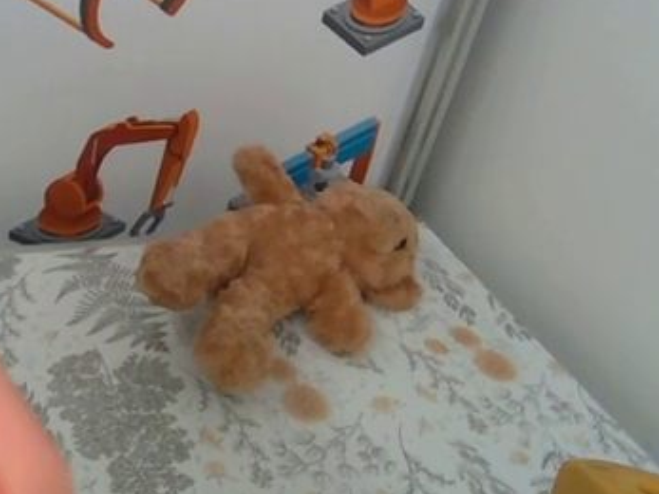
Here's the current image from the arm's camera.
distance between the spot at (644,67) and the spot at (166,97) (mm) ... 443
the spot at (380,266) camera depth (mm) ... 728
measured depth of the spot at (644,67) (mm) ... 703
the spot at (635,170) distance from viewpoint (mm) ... 721
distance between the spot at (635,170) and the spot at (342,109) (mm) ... 306
